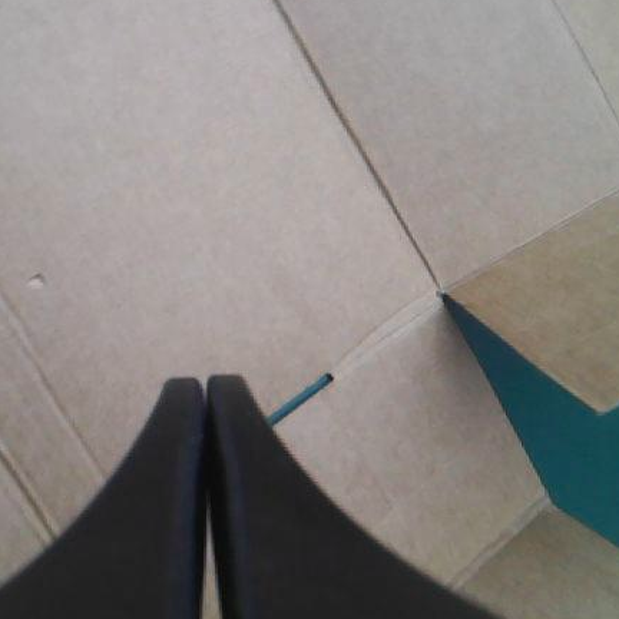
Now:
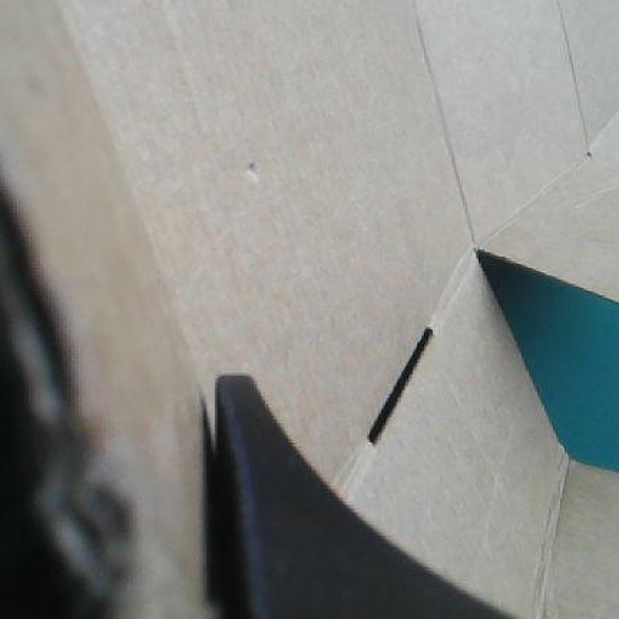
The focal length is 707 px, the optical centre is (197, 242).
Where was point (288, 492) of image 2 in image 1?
on the gripper
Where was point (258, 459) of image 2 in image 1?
on the gripper
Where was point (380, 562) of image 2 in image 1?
on the gripper
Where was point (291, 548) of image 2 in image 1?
on the gripper
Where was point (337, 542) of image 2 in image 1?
on the gripper
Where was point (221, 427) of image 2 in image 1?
on the gripper
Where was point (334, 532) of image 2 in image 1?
on the gripper
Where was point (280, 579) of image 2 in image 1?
on the gripper
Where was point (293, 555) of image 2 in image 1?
on the gripper
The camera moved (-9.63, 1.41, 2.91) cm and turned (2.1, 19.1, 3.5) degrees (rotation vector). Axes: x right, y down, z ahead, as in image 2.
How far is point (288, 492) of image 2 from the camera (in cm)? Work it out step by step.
In image 1: it moves with the camera, so can't triangulate
Depth: about 8.1 cm
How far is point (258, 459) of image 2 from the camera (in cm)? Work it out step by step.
In image 1: it moves with the camera, so can't triangulate
Depth: about 8.8 cm
